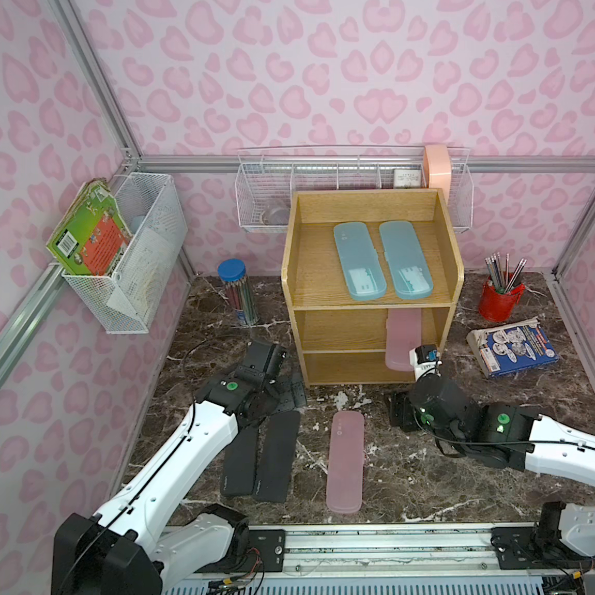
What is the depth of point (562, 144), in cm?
96.1
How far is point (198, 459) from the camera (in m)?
0.485
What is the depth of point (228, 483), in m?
0.812
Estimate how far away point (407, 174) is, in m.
0.936
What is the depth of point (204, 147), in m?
0.955
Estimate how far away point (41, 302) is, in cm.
65.2
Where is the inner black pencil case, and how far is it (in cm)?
(277, 450), 86.8 cm
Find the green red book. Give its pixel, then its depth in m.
(91, 237), 0.730 m
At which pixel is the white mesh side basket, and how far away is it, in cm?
(128, 300), 74.0 cm
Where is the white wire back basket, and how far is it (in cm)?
(265, 180), 98.5 cm
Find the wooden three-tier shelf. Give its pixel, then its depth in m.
(350, 259), 0.799 m
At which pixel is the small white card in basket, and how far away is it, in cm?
(402, 178), 93.6 cm
